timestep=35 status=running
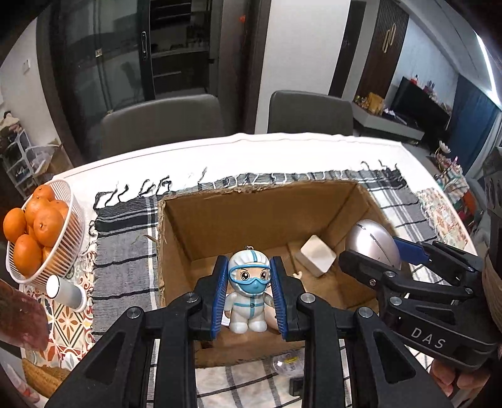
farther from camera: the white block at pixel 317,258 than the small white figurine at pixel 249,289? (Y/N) Y
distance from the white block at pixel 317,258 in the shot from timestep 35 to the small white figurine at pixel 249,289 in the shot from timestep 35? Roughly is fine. 0.20m
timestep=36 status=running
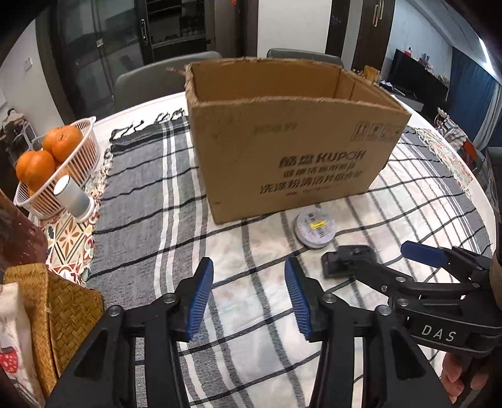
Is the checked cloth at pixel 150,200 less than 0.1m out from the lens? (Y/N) N
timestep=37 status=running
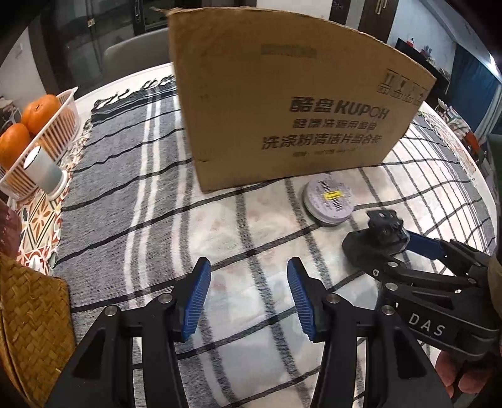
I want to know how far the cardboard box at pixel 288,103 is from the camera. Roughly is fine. 0.11m
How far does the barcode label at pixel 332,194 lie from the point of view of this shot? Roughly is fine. 0.16m
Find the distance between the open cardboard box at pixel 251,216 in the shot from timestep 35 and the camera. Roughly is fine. 0.22m
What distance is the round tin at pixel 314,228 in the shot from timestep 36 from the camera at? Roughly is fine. 0.21m
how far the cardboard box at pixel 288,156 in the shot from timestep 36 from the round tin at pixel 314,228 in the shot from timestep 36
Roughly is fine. 0.09m
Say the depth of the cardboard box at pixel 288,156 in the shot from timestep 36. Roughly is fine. 0.16m
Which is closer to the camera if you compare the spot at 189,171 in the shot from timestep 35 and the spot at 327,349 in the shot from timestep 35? The spot at 327,349 in the shot from timestep 35
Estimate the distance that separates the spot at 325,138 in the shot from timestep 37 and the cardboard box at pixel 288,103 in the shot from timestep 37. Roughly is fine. 0.05m
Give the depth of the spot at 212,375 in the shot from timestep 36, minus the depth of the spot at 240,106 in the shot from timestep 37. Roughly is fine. 0.03m
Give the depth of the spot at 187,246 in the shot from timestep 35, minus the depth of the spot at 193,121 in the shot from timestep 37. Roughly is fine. 0.14m
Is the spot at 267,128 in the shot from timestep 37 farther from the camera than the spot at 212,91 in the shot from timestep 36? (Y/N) N
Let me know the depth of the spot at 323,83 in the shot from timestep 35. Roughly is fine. 1.17m
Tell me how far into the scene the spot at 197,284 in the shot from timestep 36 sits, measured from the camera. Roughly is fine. 0.09m
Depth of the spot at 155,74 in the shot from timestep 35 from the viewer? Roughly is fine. 2.16m
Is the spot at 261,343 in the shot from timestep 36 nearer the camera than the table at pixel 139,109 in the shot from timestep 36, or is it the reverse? The spot at 261,343 in the shot from timestep 36
